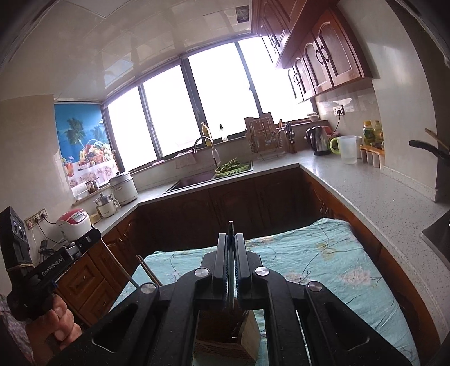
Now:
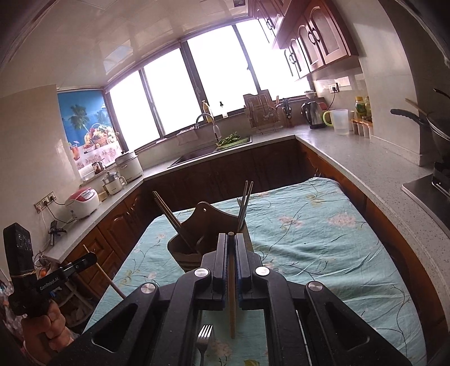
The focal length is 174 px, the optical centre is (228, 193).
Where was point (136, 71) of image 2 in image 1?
[136, 87]
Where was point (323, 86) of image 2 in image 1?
[327, 108]
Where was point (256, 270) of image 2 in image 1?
on the gripper
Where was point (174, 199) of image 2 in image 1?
[170, 228]
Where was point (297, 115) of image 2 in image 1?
[301, 140]
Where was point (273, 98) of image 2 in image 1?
[276, 122]
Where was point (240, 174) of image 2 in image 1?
[239, 204]
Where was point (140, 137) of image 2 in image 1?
[137, 157]
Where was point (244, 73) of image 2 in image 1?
[246, 93]
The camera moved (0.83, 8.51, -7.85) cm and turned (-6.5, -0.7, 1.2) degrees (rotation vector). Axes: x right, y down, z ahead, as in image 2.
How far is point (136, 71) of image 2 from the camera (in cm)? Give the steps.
Match in image 1: (136, 87)
Lens distortion: too large to triangulate
Depth ≈ 163.3 cm
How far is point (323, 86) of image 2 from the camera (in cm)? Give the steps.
Match in image 1: (327, 108)
Lens distortion: too large to triangulate
Depth ≈ 133.0 cm
